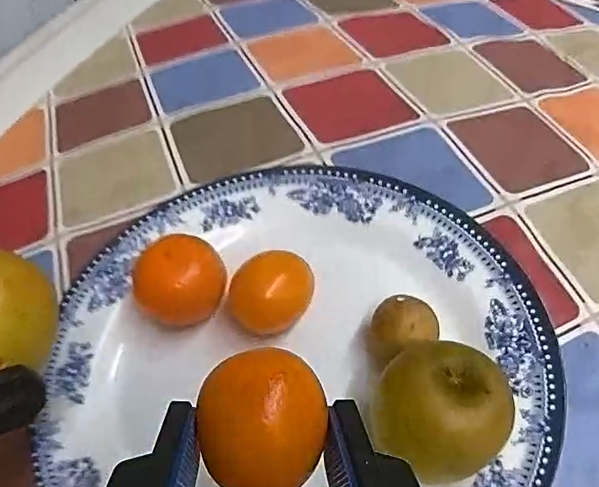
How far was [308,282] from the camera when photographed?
0.207 metres

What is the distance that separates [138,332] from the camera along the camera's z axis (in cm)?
21.7

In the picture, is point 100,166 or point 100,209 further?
point 100,166

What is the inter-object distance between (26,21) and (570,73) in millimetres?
1032

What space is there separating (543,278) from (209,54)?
284 mm

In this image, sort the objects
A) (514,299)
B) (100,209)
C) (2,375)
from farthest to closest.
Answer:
(100,209) → (514,299) → (2,375)

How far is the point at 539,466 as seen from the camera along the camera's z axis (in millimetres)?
159

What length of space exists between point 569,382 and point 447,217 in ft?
0.306

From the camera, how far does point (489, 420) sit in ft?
0.478

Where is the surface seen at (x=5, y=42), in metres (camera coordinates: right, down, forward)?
(-0.595, -0.428, 0.891)

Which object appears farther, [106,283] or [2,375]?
[106,283]

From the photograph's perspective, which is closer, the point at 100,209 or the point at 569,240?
the point at 569,240

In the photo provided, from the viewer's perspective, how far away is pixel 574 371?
0.196 m

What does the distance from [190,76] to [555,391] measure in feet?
1.004

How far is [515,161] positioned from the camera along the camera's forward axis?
278mm

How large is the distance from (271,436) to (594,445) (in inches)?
5.93

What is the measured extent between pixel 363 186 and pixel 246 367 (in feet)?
0.516

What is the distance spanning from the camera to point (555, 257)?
23.4 centimetres

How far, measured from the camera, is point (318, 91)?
1.081ft

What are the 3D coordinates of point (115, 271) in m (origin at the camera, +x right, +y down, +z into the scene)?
(-0.085, 0.012, 0.231)

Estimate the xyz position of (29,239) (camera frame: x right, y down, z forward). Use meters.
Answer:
(-0.152, -0.004, 0.266)

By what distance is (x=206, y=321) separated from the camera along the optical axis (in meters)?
0.220

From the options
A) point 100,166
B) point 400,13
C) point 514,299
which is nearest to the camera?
point 514,299
